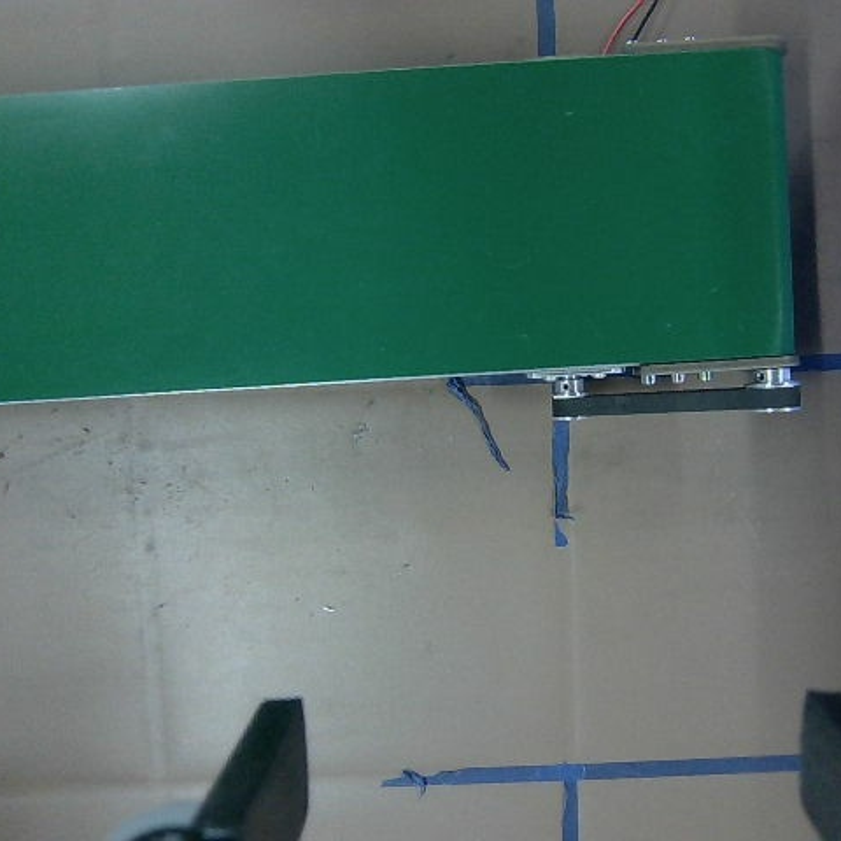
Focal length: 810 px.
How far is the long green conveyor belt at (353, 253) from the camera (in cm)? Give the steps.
Real span ≈ 14.8 cm
Edge pixels: (343, 73), (361, 379)
Span in the image = √((361 - 343)² + (379 - 73)²) = 307 px
Depth = focal length × real span / span in the image = 810 × 14.8 / 307 = 39.0 cm
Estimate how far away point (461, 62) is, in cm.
46.3
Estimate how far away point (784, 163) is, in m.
0.40
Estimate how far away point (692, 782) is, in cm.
49.2
